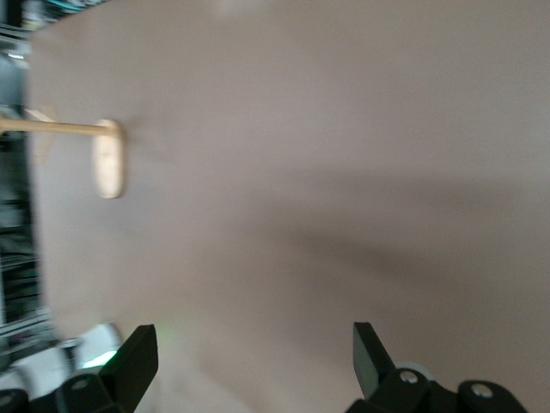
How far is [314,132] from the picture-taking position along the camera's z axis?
51.2 cm

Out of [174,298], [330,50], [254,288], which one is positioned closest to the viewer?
[330,50]

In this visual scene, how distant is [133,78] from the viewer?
2.682ft

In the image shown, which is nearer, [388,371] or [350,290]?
[388,371]

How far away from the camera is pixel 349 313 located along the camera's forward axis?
50.6 centimetres

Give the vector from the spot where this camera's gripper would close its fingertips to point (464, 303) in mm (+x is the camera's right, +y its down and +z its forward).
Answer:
(240, 57, 239)

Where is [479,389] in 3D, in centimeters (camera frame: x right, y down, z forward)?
(5.8, 5.2, 9.5)

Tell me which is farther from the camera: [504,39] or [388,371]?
[504,39]

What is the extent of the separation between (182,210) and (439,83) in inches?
22.03

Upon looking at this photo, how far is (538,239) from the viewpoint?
1.151 feet

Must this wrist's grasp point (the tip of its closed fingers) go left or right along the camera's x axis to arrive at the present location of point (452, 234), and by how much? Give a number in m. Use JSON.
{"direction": "right", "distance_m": 0.225}

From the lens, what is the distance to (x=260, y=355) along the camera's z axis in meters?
0.639

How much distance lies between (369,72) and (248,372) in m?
0.587

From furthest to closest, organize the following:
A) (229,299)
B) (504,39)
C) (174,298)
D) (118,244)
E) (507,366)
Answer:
(118,244), (174,298), (229,299), (507,366), (504,39)

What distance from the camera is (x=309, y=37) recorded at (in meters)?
0.498

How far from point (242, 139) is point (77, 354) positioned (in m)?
0.828

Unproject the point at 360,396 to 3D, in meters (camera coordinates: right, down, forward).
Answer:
(0.127, 0.288, 0.505)

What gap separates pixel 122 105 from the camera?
86.9 cm

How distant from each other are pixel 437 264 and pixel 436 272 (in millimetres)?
10

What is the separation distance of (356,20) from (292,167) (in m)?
0.227

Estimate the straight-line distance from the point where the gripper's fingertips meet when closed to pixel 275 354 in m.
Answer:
0.497

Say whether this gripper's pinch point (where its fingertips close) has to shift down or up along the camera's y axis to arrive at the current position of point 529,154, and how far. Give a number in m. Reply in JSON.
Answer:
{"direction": "up", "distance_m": 0.116}

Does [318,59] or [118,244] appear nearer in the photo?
[318,59]

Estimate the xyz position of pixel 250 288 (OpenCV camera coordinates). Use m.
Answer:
(-0.051, 0.154, 0.636)

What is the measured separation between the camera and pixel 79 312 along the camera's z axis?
1245 mm

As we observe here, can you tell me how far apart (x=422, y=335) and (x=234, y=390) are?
1.458 ft

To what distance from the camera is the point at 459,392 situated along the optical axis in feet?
0.321
